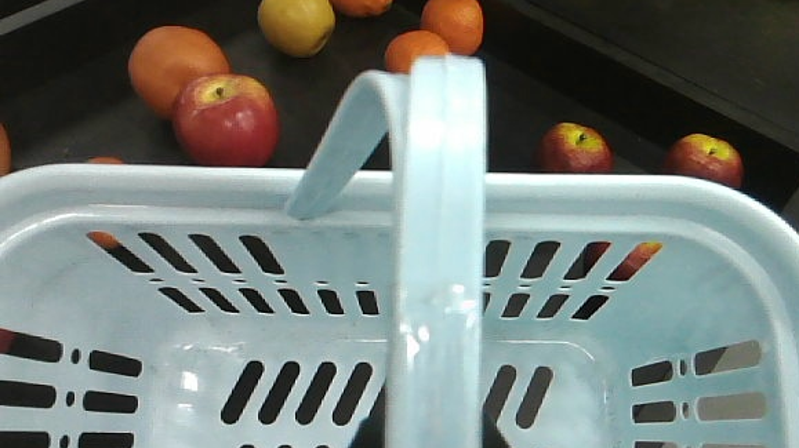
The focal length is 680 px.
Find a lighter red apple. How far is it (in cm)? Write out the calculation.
Pixel: (225, 119)
Opposite edges: (173, 120), (278, 120)
Span in the image = 278 - 173 = 105 px
True span: about 9.0 cm
Distance = focal length * true span / span in the image = 680 * 9.0 / 105 = 58.3 cm
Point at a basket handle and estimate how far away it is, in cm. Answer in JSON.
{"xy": [431, 106], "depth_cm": 10.2}
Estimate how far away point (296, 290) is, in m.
0.289
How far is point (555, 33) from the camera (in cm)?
75.3
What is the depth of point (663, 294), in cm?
25.5
